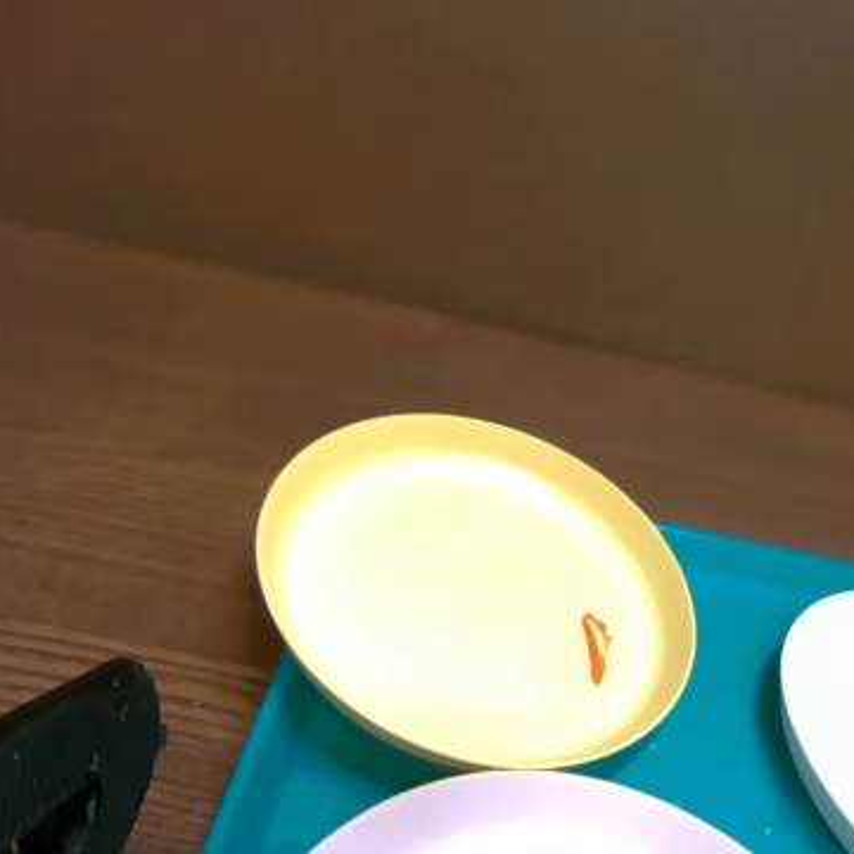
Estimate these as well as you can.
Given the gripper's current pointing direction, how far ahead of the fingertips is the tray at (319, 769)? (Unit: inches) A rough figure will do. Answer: approx. 4 inches
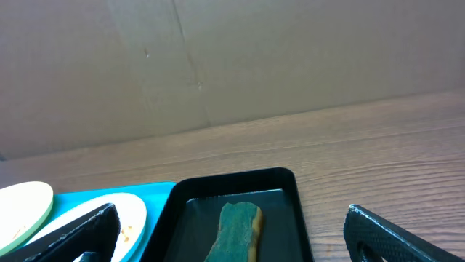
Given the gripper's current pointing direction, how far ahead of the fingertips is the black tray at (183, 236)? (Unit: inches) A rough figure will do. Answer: approx. 6 inches
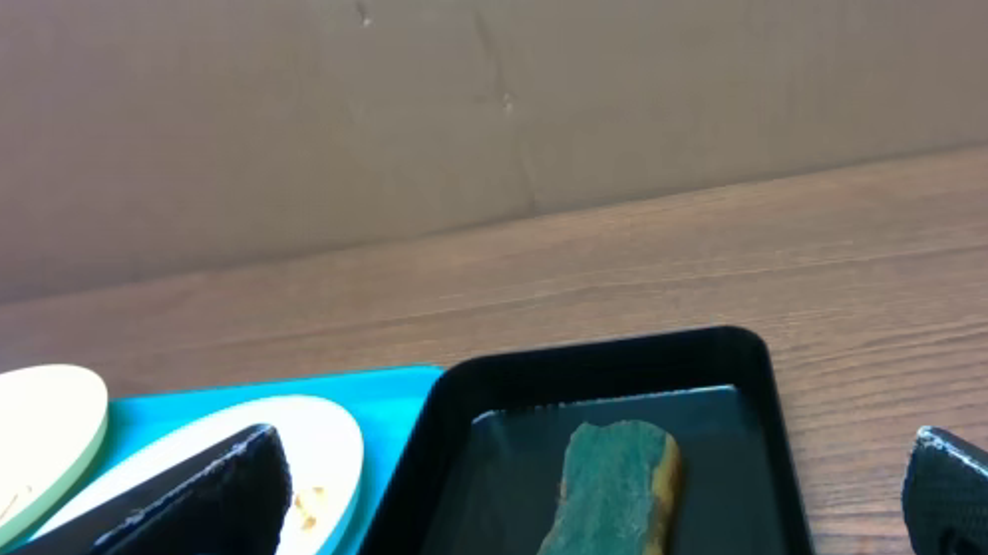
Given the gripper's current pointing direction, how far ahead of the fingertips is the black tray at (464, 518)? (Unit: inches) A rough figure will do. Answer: approx. 6 inches
